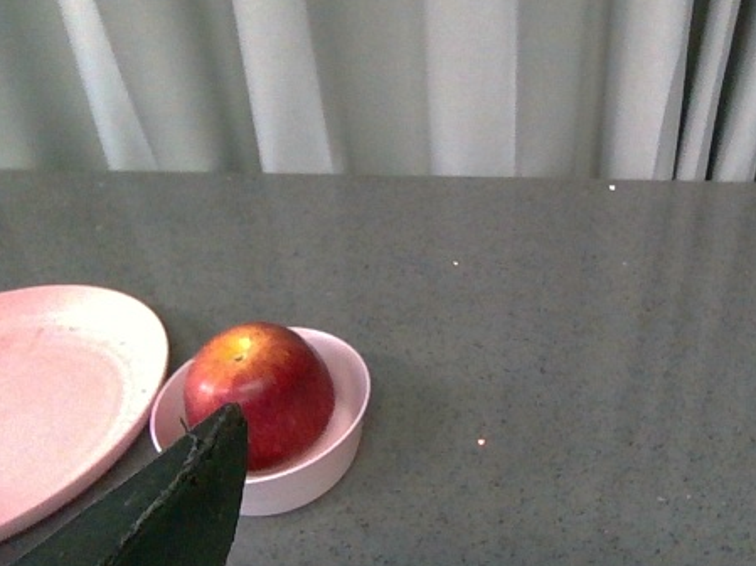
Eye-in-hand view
Input: How far apart sideways are the gripper tips and the bowl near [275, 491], and in what direction (mm)? Format: JSON Positive means right.
Output: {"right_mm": -108}
Input: How far away from the fingertips is the apple (mm)? Format: JSON
Output: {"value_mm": 271}
Input: How far away from the viewer does the bowl sit (mm)? Format: JSON
Output: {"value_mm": 344}
Input: How should the TCP move vertically in its camera image, up or down, to point straight at the bowl? Format: JSON
Output: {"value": "down"}
